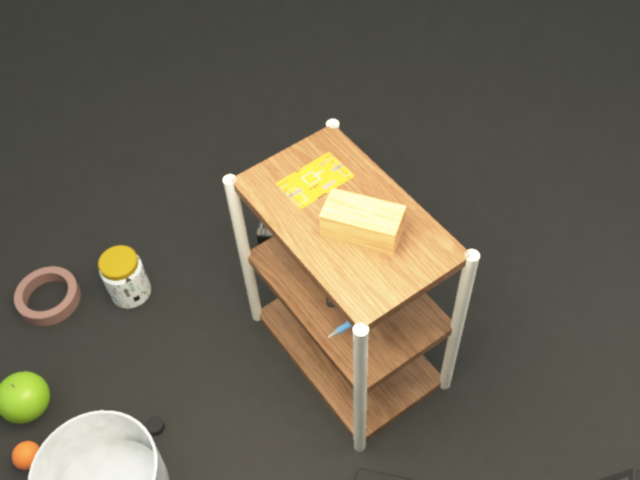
When you look at this photo, can you tell me which of the two, the roll of tape at (39, 280) or the cap at (155, 425), is positioned farther away from the camera that took it? roll of tape
Tell me if the roll of tape at (39, 280) is wider than 7.9 in. (yes/no) No.
